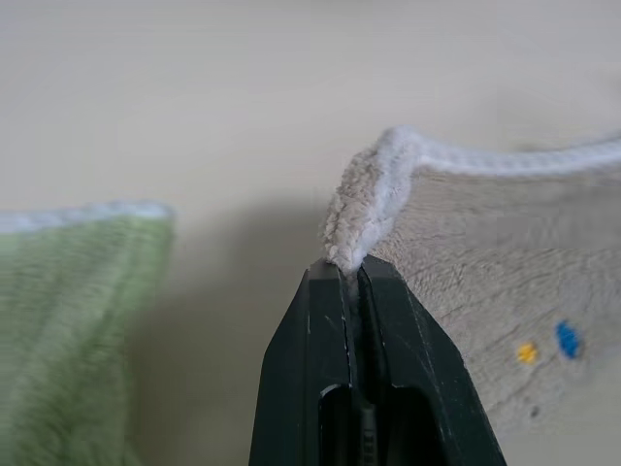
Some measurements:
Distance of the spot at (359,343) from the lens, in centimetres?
Approximately 7.3 cm.

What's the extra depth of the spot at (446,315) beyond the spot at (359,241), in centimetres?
Looks like 3.5 cm.

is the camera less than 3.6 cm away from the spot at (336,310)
no

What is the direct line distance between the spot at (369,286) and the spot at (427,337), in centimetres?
My estimate is 1.5 cm.

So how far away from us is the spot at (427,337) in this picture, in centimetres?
6.6 cm from the camera.

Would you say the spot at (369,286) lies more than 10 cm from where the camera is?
no

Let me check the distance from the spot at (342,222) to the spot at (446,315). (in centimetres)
About 5.6 cm, straight-line.

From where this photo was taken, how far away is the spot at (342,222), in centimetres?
Close to 8.9 cm.

